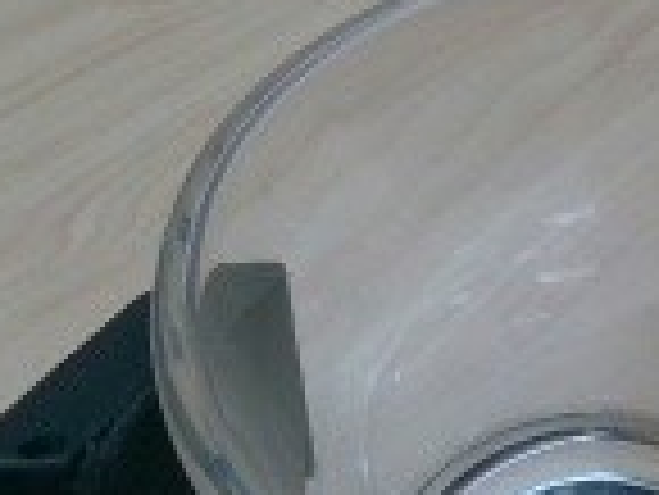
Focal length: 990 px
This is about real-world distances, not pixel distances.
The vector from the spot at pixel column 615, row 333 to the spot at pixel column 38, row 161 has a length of 20.1 cm.
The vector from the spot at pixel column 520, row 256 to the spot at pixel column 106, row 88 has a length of 21.1 cm.
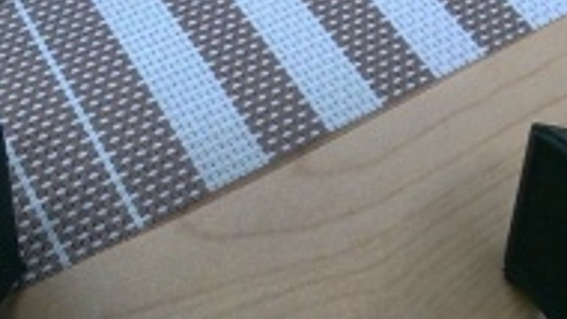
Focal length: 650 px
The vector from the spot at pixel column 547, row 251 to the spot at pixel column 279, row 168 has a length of 4.2 cm.
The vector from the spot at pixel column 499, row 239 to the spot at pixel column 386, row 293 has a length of 2.1 cm.
